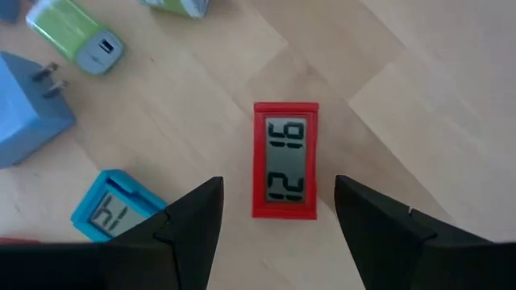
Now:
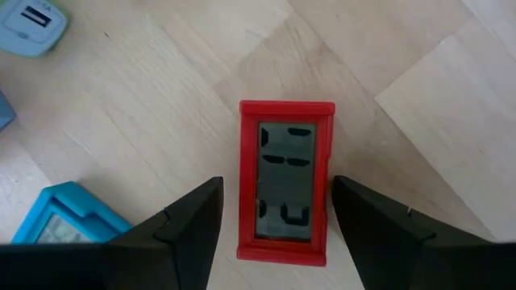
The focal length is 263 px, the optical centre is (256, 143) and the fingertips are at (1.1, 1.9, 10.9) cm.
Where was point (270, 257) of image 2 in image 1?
[276, 215]
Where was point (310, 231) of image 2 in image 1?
[304, 195]
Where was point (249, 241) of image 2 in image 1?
[260, 204]
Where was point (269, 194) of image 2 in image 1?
[274, 169]
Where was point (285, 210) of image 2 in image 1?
[286, 181]
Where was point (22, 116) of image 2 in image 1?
[81, 120]
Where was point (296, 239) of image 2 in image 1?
[294, 201]
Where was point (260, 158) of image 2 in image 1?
[267, 143]
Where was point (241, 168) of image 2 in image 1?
[254, 151]
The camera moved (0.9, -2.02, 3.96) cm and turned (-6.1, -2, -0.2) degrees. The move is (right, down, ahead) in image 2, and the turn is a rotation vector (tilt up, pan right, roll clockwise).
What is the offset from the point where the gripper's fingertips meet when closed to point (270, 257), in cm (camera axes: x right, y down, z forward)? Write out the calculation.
In image 1: (276, 215)
Lens distortion: small
With the camera's turn undone = (276, 215) rotated by (6.1, 2, 0.2) degrees = (285, 186)
Parallax in y = 186 − 257 = -71 px
Pixels from centre = 186 − 143 = 43 px
Depth = (focal length × move down − pixels from centre × move ahead) ÷ parallax = (263 × (-2.02) − 43 × 3.96) ÷ (-71) = (-531.26 − 170.28) ÷ (-71) = -701.54 ÷ (-71) = 9.9 cm
Right of the camera = (x − centre x) × depth ÷ focal length = (270 − 256) × 9.9 ÷ 263 = 0.5 cm
Down from the camera = (y − centre y) × depth ÷ focal length = (257 − 143) × 9.9 ÷ 263 = 4.3 cm
Offset = (right, down, depth) − fingertips = (0.5, 4.3, 9.9) − (1.1, 1.9, 10.9) = (-0.6, 2.4, -1.0) cm
Would closing now pinch that exact spot? no
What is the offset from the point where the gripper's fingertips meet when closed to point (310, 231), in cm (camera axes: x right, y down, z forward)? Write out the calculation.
In image 1: (304, 195)
Lens distortion: small
With the camera's turn undone = (304, 195) rotated by (6.1, 2, 0.2) degrees = (313, 167)
Parallax in y = 167 − 231 = -64 px
Pixels from centre = 167 − 143 = 24 px
Depth = (focal length × move down − pixels from centre × move ahead) ÷ parallax = (263 × (-2.02) − 24 × 3.96) ÷ (-64) = (-531.26 − 95.04) ÷ (-64) = -626.3 ÷ (-64) = 9.8 cm
Right of the camera = (x − centre x) × depth ÷ focal length = (310 − 256) × 9.8 ÷ 263 = 2.0 cm
Down from the camera = (y − centre y) × depth ÷ focal length = (231 − 143) × 9.8 ÷ 263 = 3.3 cm
Offset = (right, down, depth) − fingertips = (2.0, 3.3, 9.8) − (1.1, 1.9, 10.9) = (0.9, 1.4, -1.1) cm
Would closing now pinch that exact spot? yes
